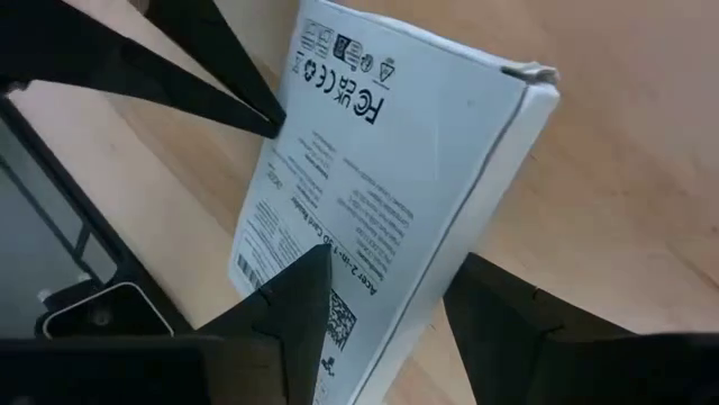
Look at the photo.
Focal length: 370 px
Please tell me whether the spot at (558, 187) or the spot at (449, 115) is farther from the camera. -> the spot at (558, 187)
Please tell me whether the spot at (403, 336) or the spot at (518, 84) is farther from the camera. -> the spot at (403, 336)
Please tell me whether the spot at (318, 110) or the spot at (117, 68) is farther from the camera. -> the spot at (318, 110)
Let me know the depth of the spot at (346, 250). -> ~10.6 cm
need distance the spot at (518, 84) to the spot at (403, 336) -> ~6.8 cm
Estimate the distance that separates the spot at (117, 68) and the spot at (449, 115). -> ~8.2 cm
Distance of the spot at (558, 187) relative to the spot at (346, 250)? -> ~6.5 cm
